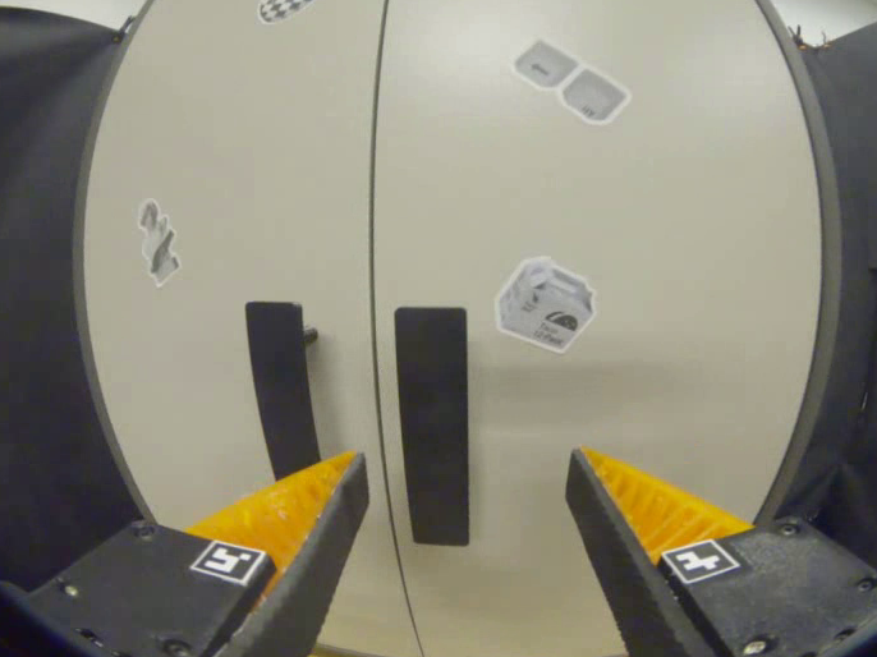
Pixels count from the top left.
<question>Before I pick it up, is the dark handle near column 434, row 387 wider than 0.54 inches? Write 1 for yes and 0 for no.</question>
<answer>1</answer>
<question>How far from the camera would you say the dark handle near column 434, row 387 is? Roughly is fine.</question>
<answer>7 inches.</answer>
